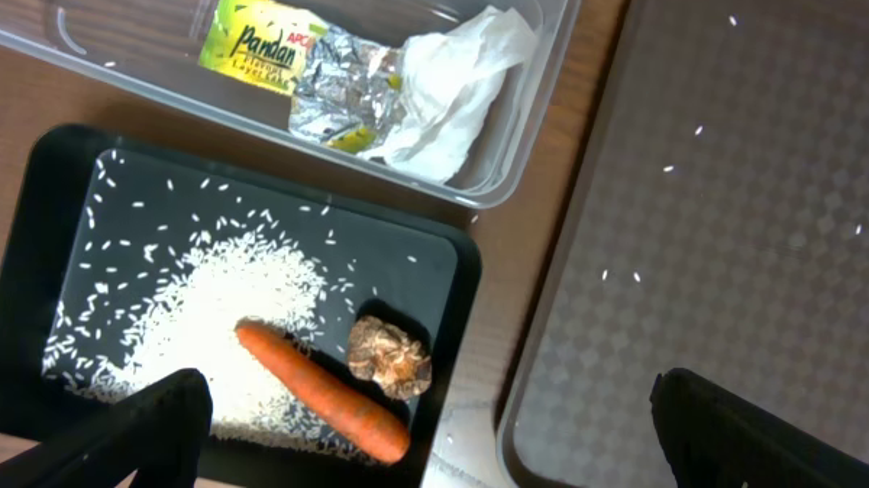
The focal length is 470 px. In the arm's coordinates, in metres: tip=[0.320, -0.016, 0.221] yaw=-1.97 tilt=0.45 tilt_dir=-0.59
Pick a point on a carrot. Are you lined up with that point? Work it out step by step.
Carrot: at (352, 414)
Spot straight below the gripper: (403, 271)
Error right in the picture ≈ -0.034 m
Error up in the picture ≈ -0.090 m
Picture right, in the arm's axes = (cos(yaw), sin(yaw)) = (cos(-1.97), sin(-1.97)) = (-0.389, -0.921)
Picture up, in the arm's axes = (-sin(yaw), cos(yaw)) = (0.921, -0.389)
Move = error right × picture right + error up × picture up = -0.034 × (-0.389, -0.921) + (-0.090) × (0.921, -0.389) = (-0.070, 0.066) m
Goal = tip + move = (0.320, -0.016) + (-0.070, 0.066) = (0.250, 0.050) m
Length of the move = √((-0.070)² + 0.066²) = 0.096 m
Lined up (within 0.02 m)? 0.096 ≥ 0.02, so no
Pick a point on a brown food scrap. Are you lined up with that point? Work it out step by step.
Brown food scrap: at (388, 358)
Spot straight below the gripper: (403, 271)
Error right in the picture ≈ -0.011 m
Error up in the picture ≈ -0.054 m
Picture right, in the arm's axes = (cos(yaw), sin(yaw)) = (cos(-1.97), sin(-1.97)) = (-0.389, -0.921)
Picture up, in the arm's axes = (-sin(yaw), cos(yaw)) = (0.921, -0.389)
Move = error right × picture right + error up × picture up = -0.011 × (-0.389, -0.921) + (-0.054) × (0.921, -0.389) = (-0.045, 0.031) m
Goal = tip + move = (0.320, -0.016) + (-0.045, 0.031) = (0.275, 0.015) m
Length of the move = √((-0.045)² + 0.031²) = 0.055 m
Lined up (within 0.02 m)? 0.055 ≥ 0.02, so no
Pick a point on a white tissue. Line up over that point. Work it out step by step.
White tissue: at (458, 61)
Spot straight below the gripper: (403, 271)
Error right in the picture ≈ 0.030 m
Error up in the picture ≈ 0.131 m
Picture right, in the arm's axes = (cos(yaw), sin(yaw)) = (cos(-1.97), sin(-1.97)) = (-0.389, -0.921)
Picture up, in the arm's axes = (-sin(yaw), cos(yaw)) = (0.921, -0.389)
Move = error right × picture right + error up × picture up = 0.030 × (-0.389, -0.921) + 0.131 × (0.921, -0.389) = (0.109, -0.079) m
Goal = tip + move = (0.320, -0.016) + (0.109, -0.079) = (0.429, -0.095) m
Length of the move = √(0.109² + (-0.079)²) = 0.135 m
Already lined up (within 0.02 m)? 0.135 ≥ 0.02, so no
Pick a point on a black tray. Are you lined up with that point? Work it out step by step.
Black tray: at (23, 406)
Spot straight below the gripper: (403, 271)
Error right in the picture ≈ -0.240 m
Error up in the picture ≈ -0.083 m
Picture right, in the arm's axes = (cos(yaw), sin(yaw)) = (cos(-1.97), sin(-1.97)) = (-0.389, -0.921)
Picture up, in the arm's axes = (-sin(yaw), cos(yaw)) = (0.921, -0.389)
Move = error right × picture right + error up × picture up = -0.240 × (-0.389, -0.921) + (-0.083) × (0.921, -0.389) = (0.017, 0.253) m
Goal = tip + move = (0.320, -0.016) + (0.017, 0.253) = (0.337, 0.237) m
Length of the move = √(0.017² + 0.253²) = 0.254 m
Lined up (within 0.02 m)? 0.254 ≥ 0.02, so no
